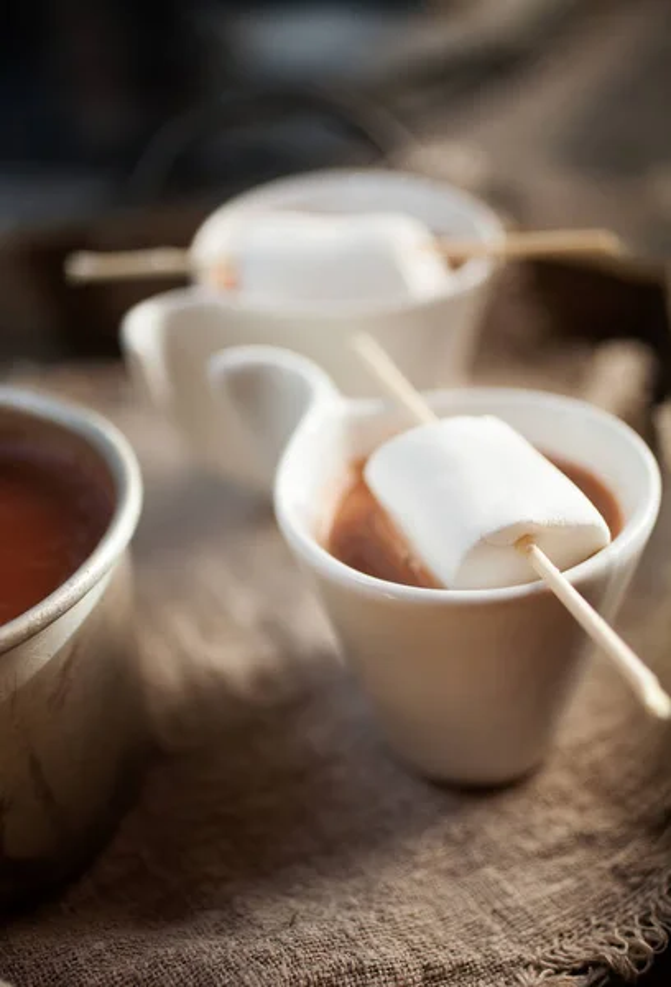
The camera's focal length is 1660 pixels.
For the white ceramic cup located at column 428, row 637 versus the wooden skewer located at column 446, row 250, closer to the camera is the white ceramic cup.
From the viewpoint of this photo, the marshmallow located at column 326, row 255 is 37.7 centimeters away.
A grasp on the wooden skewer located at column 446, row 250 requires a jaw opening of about 0.4 centimeters.
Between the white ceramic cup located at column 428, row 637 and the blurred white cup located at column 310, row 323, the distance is 9.5 centimeters.
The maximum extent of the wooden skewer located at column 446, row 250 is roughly 13.2 centimeters.
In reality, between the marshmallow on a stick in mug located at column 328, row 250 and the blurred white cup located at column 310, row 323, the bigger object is the marshmallow on a stick in mug.
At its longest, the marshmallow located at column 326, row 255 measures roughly 5.8 centimeters.
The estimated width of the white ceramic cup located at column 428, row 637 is 6.7 centimeters.
